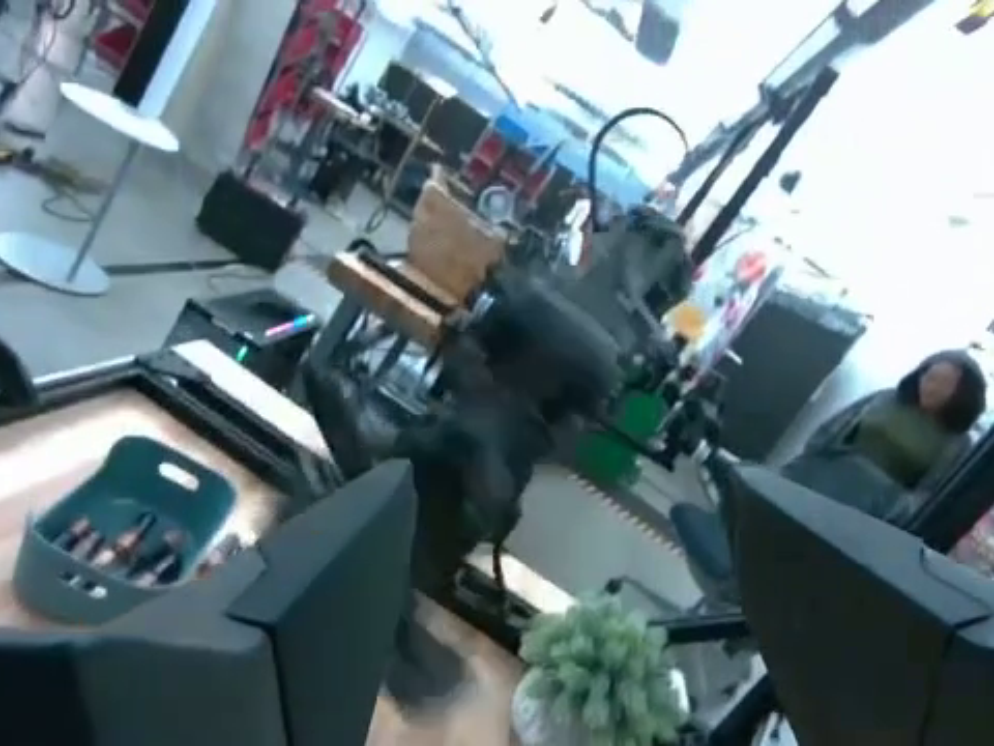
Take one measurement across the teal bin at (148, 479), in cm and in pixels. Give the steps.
Real span ~ 16.1 cm
Edges: (36, 612), (202, 466)
Apparent span = sqrt((202 - 36)**2 + (612 - 466)**2) = 221 px
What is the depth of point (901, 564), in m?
0.07
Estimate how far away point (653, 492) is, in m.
4.14
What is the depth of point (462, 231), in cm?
210.0
